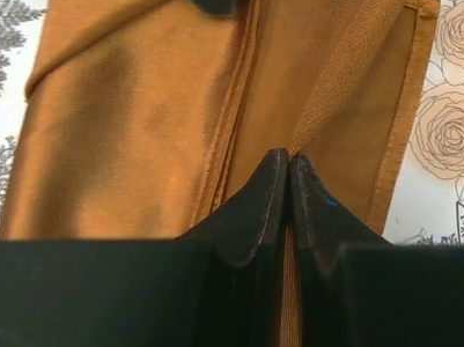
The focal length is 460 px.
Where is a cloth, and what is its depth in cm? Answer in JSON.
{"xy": [161, 101], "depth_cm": 18.3}
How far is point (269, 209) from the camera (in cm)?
9.4
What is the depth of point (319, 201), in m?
0.099
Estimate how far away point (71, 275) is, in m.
0.032
